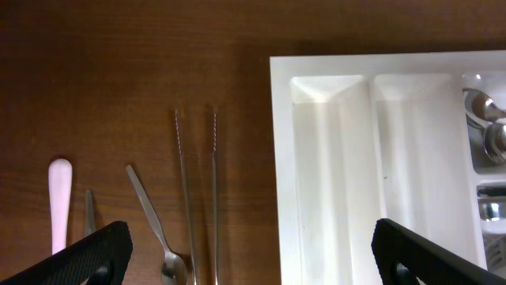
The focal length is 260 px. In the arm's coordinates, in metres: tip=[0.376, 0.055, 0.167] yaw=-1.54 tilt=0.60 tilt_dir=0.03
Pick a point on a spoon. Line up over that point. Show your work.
Spoon: pixel (175, 270)
Where the gripper would land: (252, 199)
Offset right in the picture ≈ -0.077 m
Offset up in the picture ≈ -0.071 m
Picture right, in the arm's axes = (cos(yaw), sin(yaw)) = (cos(-1.54), sin(-1.54)) = (0.031, -1.000)
Picture up, in the arm's axes = (-sin(yaw), cos(yaw)) = (1.000, 0.031)
Move = offset right × picture right + offset up × picture up = -0.077 × (0.031, -1.000) + (-0.071) × (1.000, 0.031) = (-0.073, 0.075) m
Goal = tip + move = (0.376, 0.055) + (-0.073, 0.075) = (0.303, 0.130) m
Length of the move = √((-0.073)² + 0.075²) = 0.105 m
Lined up before the move (within 0.02 m)? 0.105 ≥ 0.02, so no
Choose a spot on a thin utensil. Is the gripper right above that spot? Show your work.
Thin utensil: pixel (178, 127)
Where the gripper would land: (252, 199)
Offset right in the picture ≈ -0.081 m
Offset up in the picture ≈ 0.076 m
Picture right, in the arm's axes = (cos(yaw), sin(yaw)) = (cos(-1.54), sin(-1.54)) = (0.031, -1.000)
Picture up, in the arm's axes = (-sin(yaw), cos(yaw)) = (1.000, 0.031)
Move = offset right × picture right + offset up × picture up = -0.081 × (0.031, -1.000) + 0.076 × (1.000, 0.031) = (0.073, 0.083) m
Goal = tip + move = (0.376, 0.055) + (0.073, 0.083) = (0.449, 0.138) m
Length of the move = √(0.073² + 0.083²) = 0.111 m
Lined up (within 0.02 m)? 0.111 ≥ 0.02, so no
